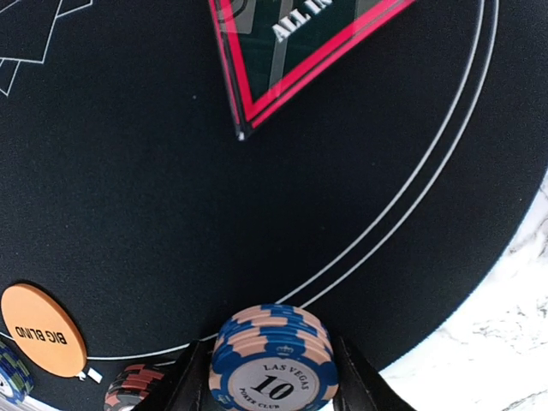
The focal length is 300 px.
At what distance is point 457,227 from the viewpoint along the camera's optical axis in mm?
82

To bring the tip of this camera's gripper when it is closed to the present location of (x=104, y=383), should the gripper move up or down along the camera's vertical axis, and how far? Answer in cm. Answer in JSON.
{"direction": "down", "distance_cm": 2.9}

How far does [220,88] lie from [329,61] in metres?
0.03

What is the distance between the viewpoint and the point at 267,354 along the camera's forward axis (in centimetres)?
7.4

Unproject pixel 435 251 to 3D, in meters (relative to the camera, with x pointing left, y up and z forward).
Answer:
(-0.054, -0.015, 0.084)

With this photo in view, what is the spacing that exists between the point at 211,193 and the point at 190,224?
12 millimetres

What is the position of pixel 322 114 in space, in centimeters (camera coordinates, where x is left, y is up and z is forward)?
(-1.5, 2.4, 7.5)

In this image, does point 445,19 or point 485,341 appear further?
point 485,341

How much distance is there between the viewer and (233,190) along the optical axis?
0.265 ft

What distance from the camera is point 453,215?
81 mm

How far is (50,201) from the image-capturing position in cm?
8.3

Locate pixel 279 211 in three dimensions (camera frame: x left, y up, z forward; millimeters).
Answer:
(-4, -2, 82)

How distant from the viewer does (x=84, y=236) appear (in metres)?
0.09

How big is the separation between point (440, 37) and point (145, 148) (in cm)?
9.3

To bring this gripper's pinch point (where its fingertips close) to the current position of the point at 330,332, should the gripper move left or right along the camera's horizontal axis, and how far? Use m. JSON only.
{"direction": "right", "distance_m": 0.020}

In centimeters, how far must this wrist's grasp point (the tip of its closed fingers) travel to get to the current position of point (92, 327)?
6.9

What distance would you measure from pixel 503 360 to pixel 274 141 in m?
0.15

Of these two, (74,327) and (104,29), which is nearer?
(104,29)

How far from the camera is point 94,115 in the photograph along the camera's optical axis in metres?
0.08

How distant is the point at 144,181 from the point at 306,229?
4.9 cm

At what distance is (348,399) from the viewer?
0.07m

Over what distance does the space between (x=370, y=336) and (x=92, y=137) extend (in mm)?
112

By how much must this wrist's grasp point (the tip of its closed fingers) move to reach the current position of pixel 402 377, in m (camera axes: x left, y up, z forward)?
(-0.056, -0.021, 0.007)

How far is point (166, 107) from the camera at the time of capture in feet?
0.25
